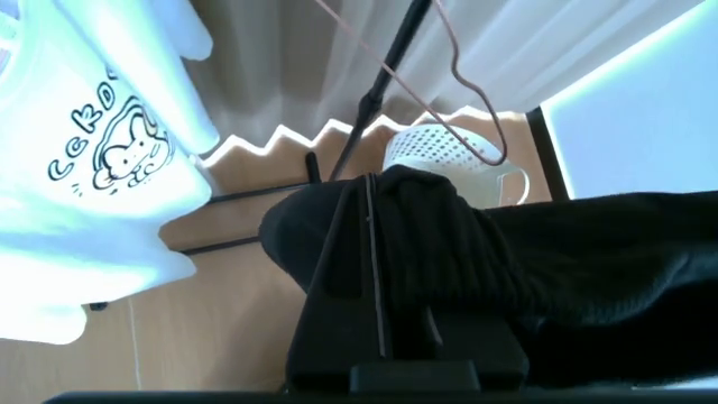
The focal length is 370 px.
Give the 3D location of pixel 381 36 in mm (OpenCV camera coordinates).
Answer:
(63, -410, 913)

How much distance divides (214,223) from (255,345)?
439 mm

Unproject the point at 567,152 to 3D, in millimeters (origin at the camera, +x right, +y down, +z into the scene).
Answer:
(871, -205, 1516)

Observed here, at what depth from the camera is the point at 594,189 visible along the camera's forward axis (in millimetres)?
1419

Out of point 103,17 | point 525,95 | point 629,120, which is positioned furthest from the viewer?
point 525,95

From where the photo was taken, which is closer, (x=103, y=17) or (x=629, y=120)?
(x=103, y=17)

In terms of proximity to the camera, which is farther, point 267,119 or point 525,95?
point 525,95

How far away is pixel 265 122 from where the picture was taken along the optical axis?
3.884ft

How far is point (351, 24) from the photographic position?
832 mm

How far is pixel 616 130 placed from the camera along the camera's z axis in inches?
50.85

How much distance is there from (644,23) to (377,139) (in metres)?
0.916

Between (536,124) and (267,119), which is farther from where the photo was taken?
(536,124)

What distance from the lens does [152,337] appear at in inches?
46.65

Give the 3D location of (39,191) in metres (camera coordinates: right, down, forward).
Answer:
(-0.370, -0.012, 0.426)

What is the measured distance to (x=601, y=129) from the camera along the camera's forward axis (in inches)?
52.95

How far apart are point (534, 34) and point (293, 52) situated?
661mm

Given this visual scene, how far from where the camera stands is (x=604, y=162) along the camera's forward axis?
135.5 cm

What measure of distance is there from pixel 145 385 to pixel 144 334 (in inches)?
5.98

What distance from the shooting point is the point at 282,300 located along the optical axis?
128.9 cm

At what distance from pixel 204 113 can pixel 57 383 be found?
98.4cm

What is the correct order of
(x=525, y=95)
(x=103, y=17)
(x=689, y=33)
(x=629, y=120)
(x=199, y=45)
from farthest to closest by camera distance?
(x=525, y=95) > (x=629, y=120) > (x=689, y=33) > (x=199, y=45) > (x=103, y=17)

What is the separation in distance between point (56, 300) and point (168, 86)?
0.378 metres

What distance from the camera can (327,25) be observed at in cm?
74.0
